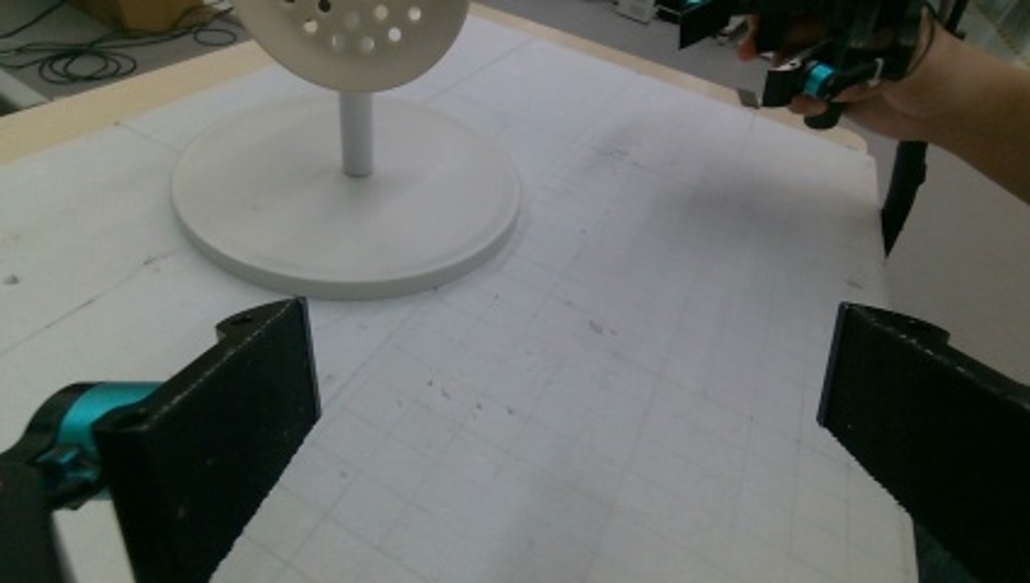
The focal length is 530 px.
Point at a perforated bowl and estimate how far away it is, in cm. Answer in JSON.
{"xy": [358, 44], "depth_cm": 24.4}
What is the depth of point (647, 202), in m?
0.395
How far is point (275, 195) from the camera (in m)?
0.304
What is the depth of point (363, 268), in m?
0.272
